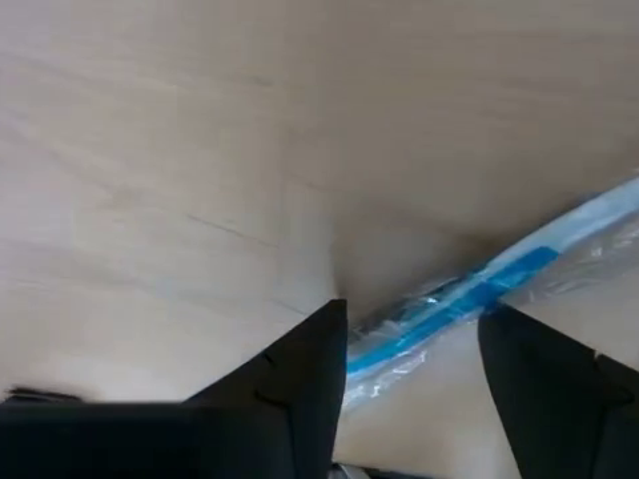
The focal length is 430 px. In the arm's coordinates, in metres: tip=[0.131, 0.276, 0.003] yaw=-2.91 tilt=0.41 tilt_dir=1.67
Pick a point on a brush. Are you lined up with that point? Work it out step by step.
Brush: pixel (477, 300)
Where the gripper would land: (412, 310)
Offset right in the picture ≈ 0.015 m
Offset up in the picture ≈ 0.006 m
Picture right, in the arm's axes = (cos(yaw), sin(yaw)) = (cos(-2.91), sin(-2.91)) = (-0.973, -0.230)
Picture up, in the arm's axes = (-sin(yaw), cos(yaw)) = (0.230, -0.973)
Move = offset right × picture right + offset up × picture up = 0.015 × (-0.973, -0.230) + 0.006 × (0.230, -0.973) = (-0.013, -0.009) m
New position = tip + move = (0.131, 0.276) + (-0.013, -0.009) = (0.118, 0.267) m
Length of the move = √((-0.013)² + (-0.009)²) = 0.016 m
Lined up (within 0.02 m)? 0.016 < 0.02, so yes
